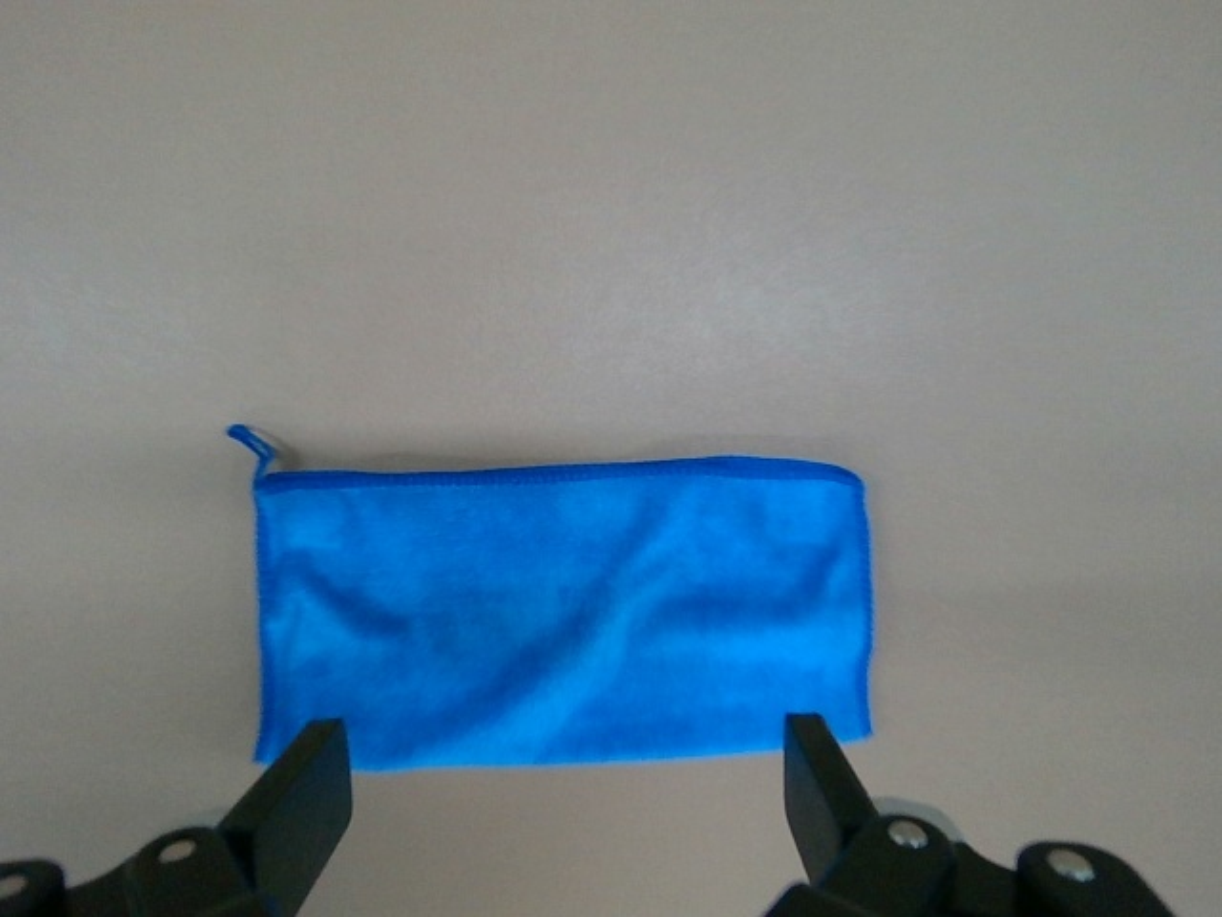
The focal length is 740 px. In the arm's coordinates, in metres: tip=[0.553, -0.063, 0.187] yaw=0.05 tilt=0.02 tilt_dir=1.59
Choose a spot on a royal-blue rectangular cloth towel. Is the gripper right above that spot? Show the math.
Royal-blue rectangular cloth towel: pixel (617, 610)
Where the gripper would land: (588, 551)
Offset right in the picture: about 0.014 m
Offset up in the picture: about -0.029 m
Picture right, in the arm's axes = (cos(yaw), sin(yaw)) = (cos(0.05), sin(0.05)) = (0.999, 0.050)
Picture up, in the arm's axes = (-sin(yaw), cos(yaw)) = (-0.050, 0.999)
Move = offset right * picture right + offset up * picture up = 0.014 * (0.999, 0.050) + (-0.029) * (-0.050, 0.999) = (0.015, -0.028) m
Goal = tip + move = (0.553, -0.063) + (0.015, -0.028) = (0.568, -0.091) m
Length of the move = sqrt(0.015^2 + (-0.028)^2) = 0.032 m
Lined up (within 0.02 m)? 0.032 >= 0.02, so no
